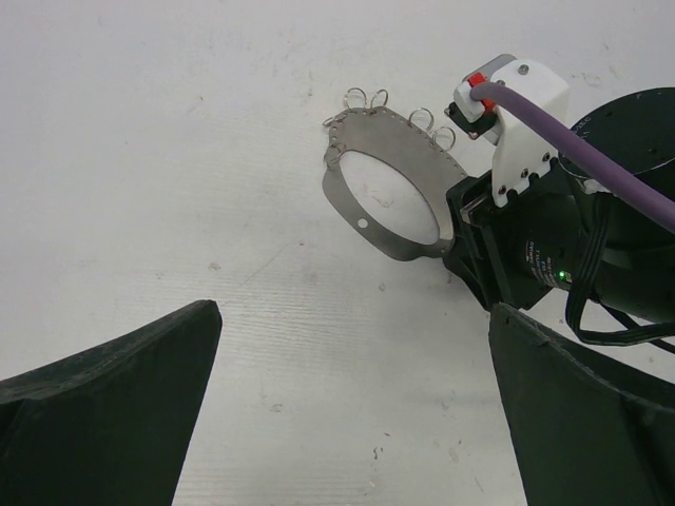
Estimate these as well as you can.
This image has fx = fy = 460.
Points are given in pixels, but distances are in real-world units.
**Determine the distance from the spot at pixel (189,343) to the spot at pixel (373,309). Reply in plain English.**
Around 26.0 cm.

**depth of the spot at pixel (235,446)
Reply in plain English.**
The camera is 33.5 cm from the spot at pixel (235,446).

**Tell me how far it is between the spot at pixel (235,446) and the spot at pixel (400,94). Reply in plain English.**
34.3 cm

